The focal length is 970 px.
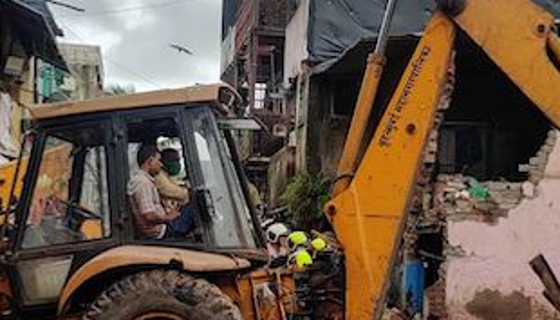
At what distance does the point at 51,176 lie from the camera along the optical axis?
6.64 m

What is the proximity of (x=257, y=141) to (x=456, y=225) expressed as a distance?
888 centimetres

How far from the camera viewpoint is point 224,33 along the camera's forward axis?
102ft

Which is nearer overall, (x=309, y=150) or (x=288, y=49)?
(x=309, y=150)

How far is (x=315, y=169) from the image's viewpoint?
52.5ft

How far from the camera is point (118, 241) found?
657 cm

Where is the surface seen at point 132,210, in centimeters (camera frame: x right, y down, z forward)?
(-99, 34, 658)

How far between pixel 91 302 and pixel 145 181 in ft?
2.85

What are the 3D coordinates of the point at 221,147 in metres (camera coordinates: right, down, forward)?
(-0.40, -0.09, 6.64)

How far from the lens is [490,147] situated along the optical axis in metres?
15.6

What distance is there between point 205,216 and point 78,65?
27358 mm

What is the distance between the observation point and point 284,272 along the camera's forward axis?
281 inches

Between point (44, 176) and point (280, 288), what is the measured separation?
5.99ft

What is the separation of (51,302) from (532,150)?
10620mm

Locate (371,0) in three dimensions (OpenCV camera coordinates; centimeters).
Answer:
(166, -290, 1749)

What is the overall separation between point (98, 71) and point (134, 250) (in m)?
28.3

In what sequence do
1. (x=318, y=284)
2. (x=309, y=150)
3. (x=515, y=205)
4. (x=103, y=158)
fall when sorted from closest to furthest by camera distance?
(x=103, y=158) < (x=318, y=284) < (x=515, y=205) < (x=309, y=150)

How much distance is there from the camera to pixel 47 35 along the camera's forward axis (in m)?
15.7

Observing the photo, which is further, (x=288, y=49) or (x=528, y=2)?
(x=288, y=49)

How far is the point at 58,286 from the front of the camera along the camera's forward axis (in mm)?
6629

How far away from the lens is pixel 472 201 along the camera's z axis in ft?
42.6

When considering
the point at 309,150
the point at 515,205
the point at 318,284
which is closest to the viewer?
the point at 318,284
